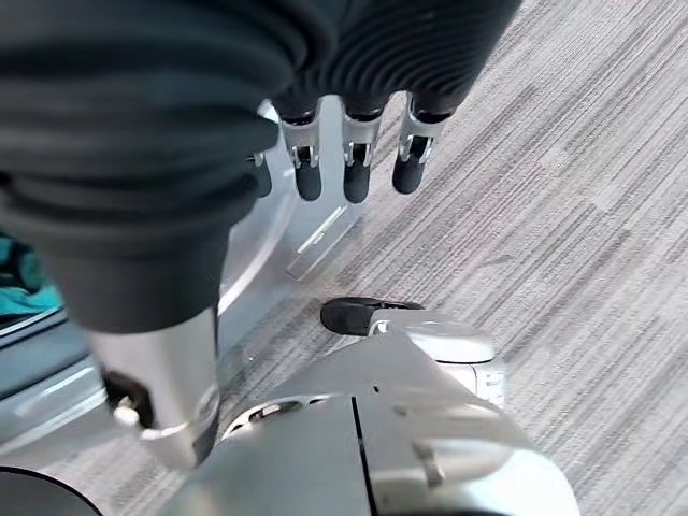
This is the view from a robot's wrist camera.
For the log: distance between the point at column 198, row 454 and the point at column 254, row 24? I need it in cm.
11.3 cm

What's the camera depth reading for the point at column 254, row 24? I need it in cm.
5.7 cm

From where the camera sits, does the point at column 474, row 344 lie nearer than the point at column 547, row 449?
Yes

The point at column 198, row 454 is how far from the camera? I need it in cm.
10.6 cm

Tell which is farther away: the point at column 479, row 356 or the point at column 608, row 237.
The point at column 608, row 237

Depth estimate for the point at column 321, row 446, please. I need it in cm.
12.6 cm

